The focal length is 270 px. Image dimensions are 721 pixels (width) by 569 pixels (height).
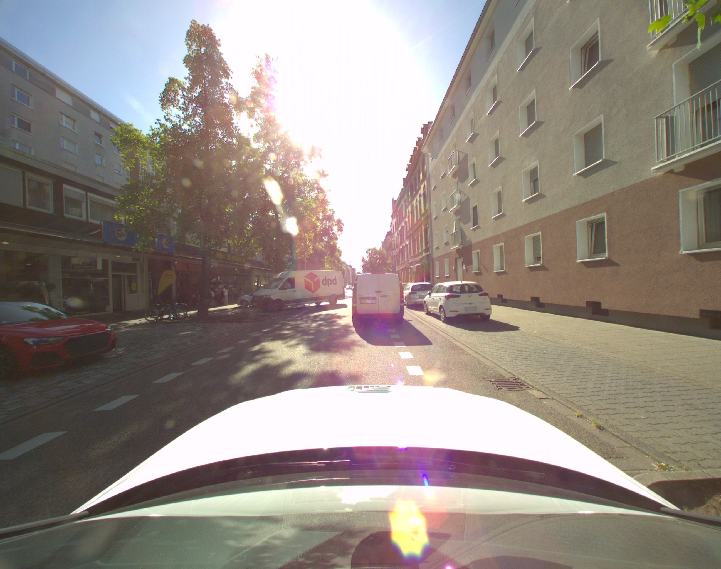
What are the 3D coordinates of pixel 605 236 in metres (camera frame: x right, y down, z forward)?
(7.02, -1.35, 7.88)

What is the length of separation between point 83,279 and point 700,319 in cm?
2783

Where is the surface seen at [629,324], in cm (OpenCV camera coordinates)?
(727, 112, 745)

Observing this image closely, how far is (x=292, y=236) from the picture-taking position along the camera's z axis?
2053cm

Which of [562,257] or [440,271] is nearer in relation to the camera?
[562,257]

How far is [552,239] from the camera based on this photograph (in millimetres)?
10044

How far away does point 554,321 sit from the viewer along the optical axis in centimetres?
859

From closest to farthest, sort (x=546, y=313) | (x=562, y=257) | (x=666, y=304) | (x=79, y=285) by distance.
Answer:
(x=666, y=304), (x=562, y=257), (x=546, y=313), (x=79, y=285)

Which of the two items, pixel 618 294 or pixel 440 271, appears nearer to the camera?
pixel 618 294

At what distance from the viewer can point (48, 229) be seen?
39.7 feet

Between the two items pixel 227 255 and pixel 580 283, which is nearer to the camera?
pixel 580 283

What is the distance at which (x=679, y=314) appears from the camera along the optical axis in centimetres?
608

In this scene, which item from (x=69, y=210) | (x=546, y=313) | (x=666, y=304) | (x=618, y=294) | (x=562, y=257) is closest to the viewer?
(x=666, y=304)

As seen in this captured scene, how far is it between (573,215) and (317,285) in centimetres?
1436

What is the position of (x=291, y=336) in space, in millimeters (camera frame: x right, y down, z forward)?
(-2203, 1596, 8072)

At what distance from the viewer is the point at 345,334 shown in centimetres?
820

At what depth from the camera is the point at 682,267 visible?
6.01m

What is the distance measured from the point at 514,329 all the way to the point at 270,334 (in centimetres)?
761

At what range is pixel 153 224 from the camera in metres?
11.4

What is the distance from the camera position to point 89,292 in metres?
16.7

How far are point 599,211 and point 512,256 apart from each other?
4.81 metres

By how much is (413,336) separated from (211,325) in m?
8.55

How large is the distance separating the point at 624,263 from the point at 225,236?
581 inches
